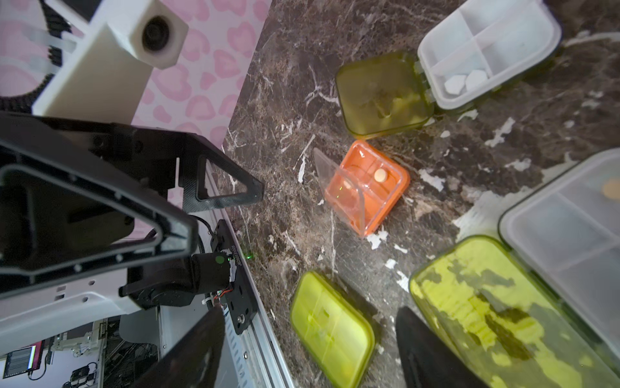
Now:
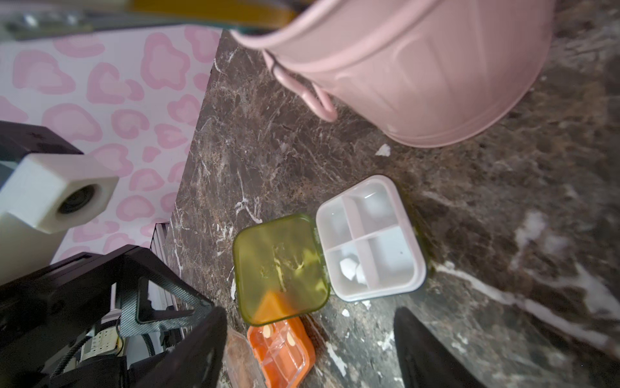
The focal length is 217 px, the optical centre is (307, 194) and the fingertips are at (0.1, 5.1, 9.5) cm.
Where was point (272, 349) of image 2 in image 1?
[354, 196]
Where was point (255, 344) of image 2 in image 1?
[338, 195]
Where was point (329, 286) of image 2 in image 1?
[431, 105]
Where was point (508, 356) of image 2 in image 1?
out of view
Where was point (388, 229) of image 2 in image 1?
[509, 24]
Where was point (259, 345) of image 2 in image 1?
[341, 196]
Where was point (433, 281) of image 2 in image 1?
[560, 57]
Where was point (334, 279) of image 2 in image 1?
[439, 95]
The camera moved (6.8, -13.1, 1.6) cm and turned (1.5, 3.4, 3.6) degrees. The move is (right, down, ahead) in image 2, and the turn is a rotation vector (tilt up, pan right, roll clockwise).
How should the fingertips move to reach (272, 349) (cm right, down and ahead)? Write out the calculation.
In image 1: (354, 196)
Lens distortion: small
Corrected for the turn = (354, 196) rotated by (-1.5, -3.4, -3.6) degrees = (341, 199)
Disparity in y = 199 - 349 = -150 px
Pixels from centre = 199 - 194 = 5 px
Depth = (focal length * move down - pixels from centre * move ahead) / disparity = (217 * (-13.1) - 5 * 1.6) / (-150) = (-2842.7 - 8) / (-150) = -2850.7 / (-150) = 19.0 cm
Right of the camera ≈ -3.1 cm
Down from the camera ≈ 12.6 cm
Offset = (right, down, depth) - fingertips = (-3.1, 12.6, 19.0) - (0.1, 5.1, 9.5) = (-3.2, 7.5, 9.5) cm
Between the fingers? no
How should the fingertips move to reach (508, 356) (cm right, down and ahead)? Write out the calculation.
In image 1: out of view, so can't triangulate
Depth by eye ≈ 10.3 cm
Right of the camera ≈ 9.6 cm
Down from the camera ≈ 7.2 cm
Offset = (right, down, depth) - fingertips = (9.6, 7.2, 10.3) - (0.1, 5.1, 9.5) = (9.5, 2.1, 0.8) cm
Between the fingers? no
